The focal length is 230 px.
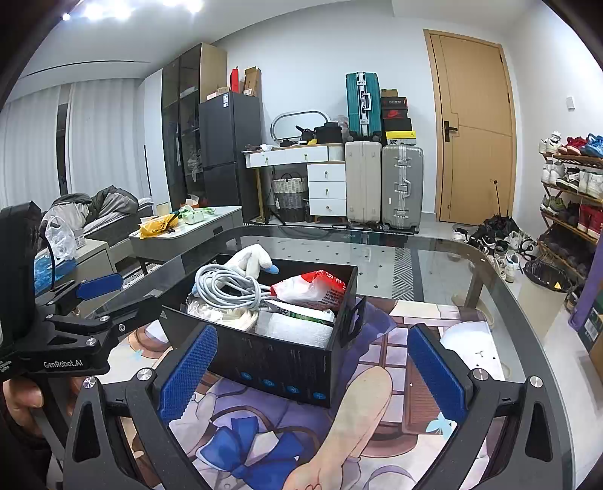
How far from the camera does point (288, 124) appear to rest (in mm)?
2145

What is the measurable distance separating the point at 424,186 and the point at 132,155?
12.964 ft

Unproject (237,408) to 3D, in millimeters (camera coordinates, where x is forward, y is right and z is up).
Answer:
(162, -64, -126)

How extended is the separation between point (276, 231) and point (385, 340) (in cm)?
47.6

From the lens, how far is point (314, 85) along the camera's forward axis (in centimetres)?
193.1

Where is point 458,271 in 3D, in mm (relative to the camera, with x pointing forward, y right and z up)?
(385, 282, -21)

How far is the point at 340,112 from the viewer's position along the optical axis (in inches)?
78.92

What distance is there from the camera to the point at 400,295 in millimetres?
326

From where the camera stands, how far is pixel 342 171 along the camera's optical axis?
73.45 inches

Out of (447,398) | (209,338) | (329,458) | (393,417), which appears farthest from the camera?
(393,417)

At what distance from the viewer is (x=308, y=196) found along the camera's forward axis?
7.136 feet

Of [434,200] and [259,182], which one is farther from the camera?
[259,182]

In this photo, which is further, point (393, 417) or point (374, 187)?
point (374, 187)

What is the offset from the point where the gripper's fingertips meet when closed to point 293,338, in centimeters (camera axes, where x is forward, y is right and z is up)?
(2.5, -1.5, -1.7)

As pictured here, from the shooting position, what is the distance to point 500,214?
1.690 meters

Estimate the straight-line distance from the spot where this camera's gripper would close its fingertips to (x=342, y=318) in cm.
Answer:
4.0

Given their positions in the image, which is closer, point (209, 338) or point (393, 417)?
point (209, 338)

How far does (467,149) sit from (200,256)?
244.6cm

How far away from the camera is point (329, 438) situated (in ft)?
0.450

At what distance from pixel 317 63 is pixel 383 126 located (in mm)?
1109

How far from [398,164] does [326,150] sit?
0.614m

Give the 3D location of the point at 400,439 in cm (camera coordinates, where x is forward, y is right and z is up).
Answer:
(12.8, 6.6, -13.6)

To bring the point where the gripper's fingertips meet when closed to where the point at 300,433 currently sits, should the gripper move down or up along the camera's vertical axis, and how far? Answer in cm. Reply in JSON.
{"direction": "down", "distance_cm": 9.7}

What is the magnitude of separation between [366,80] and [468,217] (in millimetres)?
1680

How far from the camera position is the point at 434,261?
43.0 cm

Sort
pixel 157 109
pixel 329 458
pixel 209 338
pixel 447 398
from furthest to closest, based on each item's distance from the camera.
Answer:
pixel 157 109
pixel 329 458
pixel 209 338
pixel 447 398

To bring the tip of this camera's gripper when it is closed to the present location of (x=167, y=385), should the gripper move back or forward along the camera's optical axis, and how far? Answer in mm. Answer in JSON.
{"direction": "back", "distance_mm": 73}
